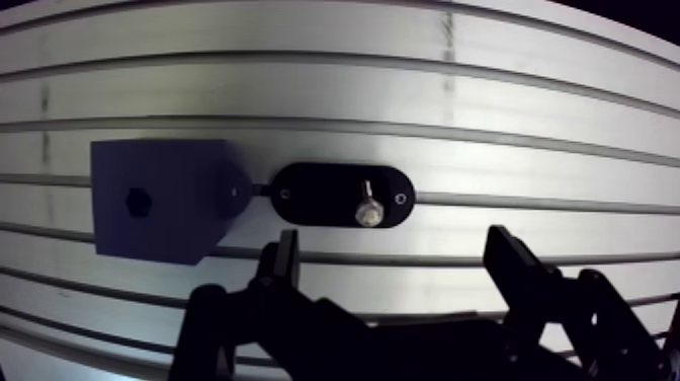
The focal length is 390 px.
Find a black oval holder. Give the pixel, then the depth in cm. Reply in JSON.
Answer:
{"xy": [339, 195], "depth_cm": 27.6}

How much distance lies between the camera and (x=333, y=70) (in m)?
0.274

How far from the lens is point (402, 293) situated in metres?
0.299

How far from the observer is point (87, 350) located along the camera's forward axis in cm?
31.5

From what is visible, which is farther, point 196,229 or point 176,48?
point 176,48

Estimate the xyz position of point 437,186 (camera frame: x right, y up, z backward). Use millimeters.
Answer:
(85, 6, -285)

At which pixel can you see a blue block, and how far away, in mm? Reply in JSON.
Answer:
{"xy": [157, 214], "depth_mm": 220}

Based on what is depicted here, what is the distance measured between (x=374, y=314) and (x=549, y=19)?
28.9 centimetres

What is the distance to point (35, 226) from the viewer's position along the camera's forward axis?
299mm

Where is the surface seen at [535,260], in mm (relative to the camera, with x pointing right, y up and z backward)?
(83, -26, -135)

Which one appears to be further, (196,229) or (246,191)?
(246,191)

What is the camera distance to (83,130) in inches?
11.13

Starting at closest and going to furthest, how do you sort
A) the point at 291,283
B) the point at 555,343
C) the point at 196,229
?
the point at 291,283, the point at 196,229, the point at 555,343

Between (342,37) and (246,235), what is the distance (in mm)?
166

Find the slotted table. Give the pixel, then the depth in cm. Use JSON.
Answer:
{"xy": [506, 123], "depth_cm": 27.7}

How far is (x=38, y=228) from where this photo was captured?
0.984 ft

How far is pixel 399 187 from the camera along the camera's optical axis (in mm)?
275

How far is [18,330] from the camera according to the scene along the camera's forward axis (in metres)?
0.316

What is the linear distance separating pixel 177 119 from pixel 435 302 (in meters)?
0.253

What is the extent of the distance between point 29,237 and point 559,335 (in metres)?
0.521
